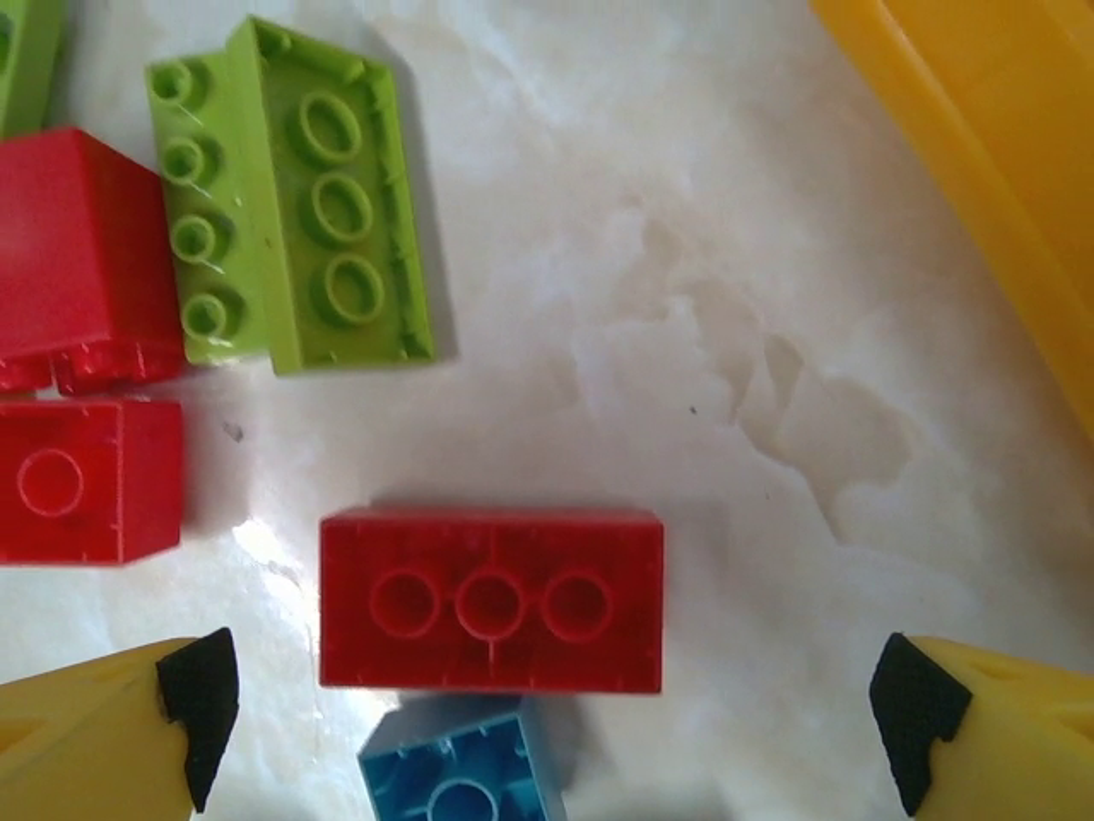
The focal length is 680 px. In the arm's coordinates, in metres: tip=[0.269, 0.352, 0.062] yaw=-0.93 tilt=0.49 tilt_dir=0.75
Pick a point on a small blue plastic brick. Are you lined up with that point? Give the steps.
Small blue plastic brick: at (458, 775)
Where the gripper would land: (558, 621)
Gap right in the picture ≈ -0.019 m
Gap up in the picture ≈ -0.030 m
Picture right, in the arm's axes = (cos(yaw), sin(yaw)) = (cos(-0.93), sin(-0.93)) = (0.598, -0.802)
Picture up, in the arm's axes = (-sin(yaw), cos(yaw)) = (0.802, 0.598)
Move = gap right × picture right + gap up × picture up = -0.019 × (0.598, -0.802) + (-0.030) × (0.802, 0.598) = (-0.035, -0.003) m
New position = tip + move = (0.269, 0.352) + (-0.035, -0.003) = (0.234, 0.349) m
Length of the move = √((-0.035)² + (-0.003)²) = 0.035 m
Lined up (within 0.02 m)? 0.035 ≥ 0.02, so no
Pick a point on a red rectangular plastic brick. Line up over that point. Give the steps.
Red rectangular plastic brick: at (493, 599)
Where the gripper would land: (558, 621)
Gap right in the picture ≈ -0.013 m
Gap up in the picture ≈ 0.003 m
Picture right, in the arm's axes = (cos(yaw), sin(yaw)) = (cos(-0.93), sin(-0.93)) = (0.598, -0.802)
Picture up, in the arm's axes = (-sin(yaw), cos(yaw)) = (0.802, 0.598)
Move = gap right × picture right + gap up × picture up = -0.013 × (0.598, -0.802) + 0.003 × (0.802, 0.598) = (-0.005, 0.012) m
New position = tip + move = (0.269, 0.352) + (-0.005, 0.012) = (0.264, 0.364) m
Length of the move = √((-0.005)² + 0.012²) = 0.013 m
Lined up already (within 0.02 m)? 0.013 < 0.02, so yes
